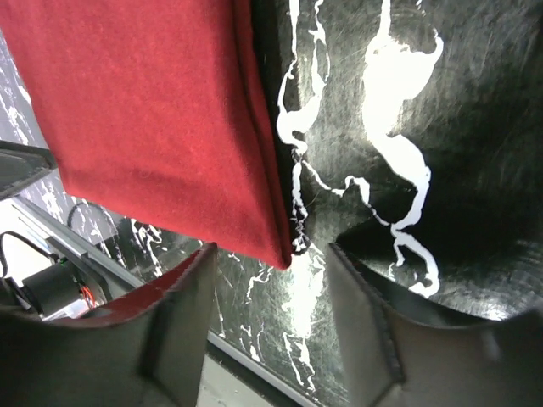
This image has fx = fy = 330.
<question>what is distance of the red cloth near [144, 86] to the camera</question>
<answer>~0.161 meters</answer>
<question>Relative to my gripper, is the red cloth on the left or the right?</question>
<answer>Left</answer>
